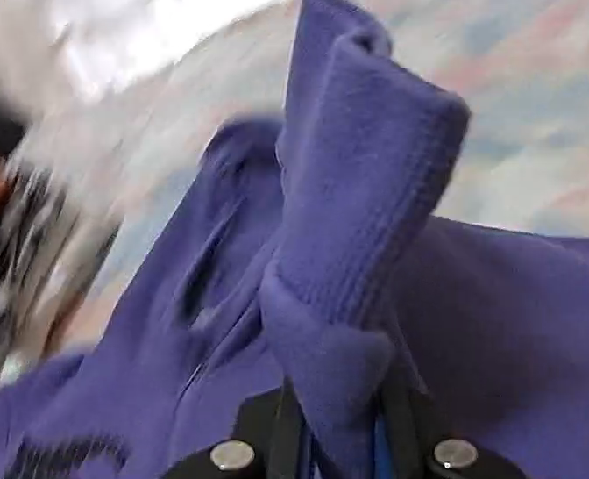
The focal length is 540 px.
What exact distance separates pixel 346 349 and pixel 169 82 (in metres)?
1.082

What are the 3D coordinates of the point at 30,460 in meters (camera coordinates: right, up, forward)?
(-0.245, -0.203, 0.424)

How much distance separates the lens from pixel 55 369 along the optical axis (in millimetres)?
500

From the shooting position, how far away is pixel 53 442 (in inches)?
16.80

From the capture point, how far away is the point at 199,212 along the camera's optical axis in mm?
562

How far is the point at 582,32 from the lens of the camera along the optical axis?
1.711 ft

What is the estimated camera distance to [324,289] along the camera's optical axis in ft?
0.273

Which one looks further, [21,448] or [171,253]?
[171,253]

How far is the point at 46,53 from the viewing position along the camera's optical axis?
1372 millimetres

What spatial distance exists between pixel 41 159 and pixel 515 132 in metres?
1.030

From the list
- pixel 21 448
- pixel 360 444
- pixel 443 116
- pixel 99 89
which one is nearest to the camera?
pixel 443 116

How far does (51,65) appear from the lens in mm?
1397

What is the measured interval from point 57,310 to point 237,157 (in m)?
0.269

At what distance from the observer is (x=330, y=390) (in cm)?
8.6

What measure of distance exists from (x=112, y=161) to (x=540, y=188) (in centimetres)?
69.9

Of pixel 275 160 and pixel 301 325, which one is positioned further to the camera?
pixel 275 160

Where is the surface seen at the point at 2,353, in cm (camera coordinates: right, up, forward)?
(-31.6, -12.4, 51.2)

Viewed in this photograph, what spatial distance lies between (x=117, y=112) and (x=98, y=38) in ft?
1.344

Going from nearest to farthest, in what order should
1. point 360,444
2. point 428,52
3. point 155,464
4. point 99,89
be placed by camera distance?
point 360,444 → point 155,464 → point 428,52 → point 99,89

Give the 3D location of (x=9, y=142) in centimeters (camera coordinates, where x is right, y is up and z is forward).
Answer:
(-80.9, 26.2, 135.2)

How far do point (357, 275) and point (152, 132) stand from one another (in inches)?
34.03

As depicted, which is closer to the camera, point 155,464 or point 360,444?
point 360,444

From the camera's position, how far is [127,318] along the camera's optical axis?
1.629 feet
